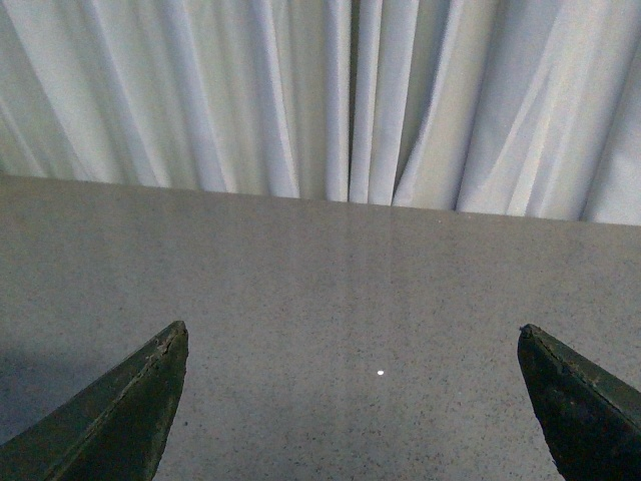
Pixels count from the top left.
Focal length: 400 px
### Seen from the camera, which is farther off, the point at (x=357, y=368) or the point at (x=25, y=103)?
The farther one is the point at (x=25, y=103).

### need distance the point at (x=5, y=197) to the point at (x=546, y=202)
About 94.2 centimeters, straight-line.

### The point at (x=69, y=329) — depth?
Roughly 44.5 centimeters from the viewpoint.

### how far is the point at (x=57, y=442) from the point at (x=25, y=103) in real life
89.1 centimeters or so.

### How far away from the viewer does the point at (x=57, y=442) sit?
About 6.1 centimeters.

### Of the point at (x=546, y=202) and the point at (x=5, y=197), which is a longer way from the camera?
I'd go with the point at (x=5, y=197).

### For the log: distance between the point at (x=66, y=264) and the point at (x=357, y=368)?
Approximately 43.3 centimeters.

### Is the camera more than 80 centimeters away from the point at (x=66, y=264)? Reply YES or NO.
NO

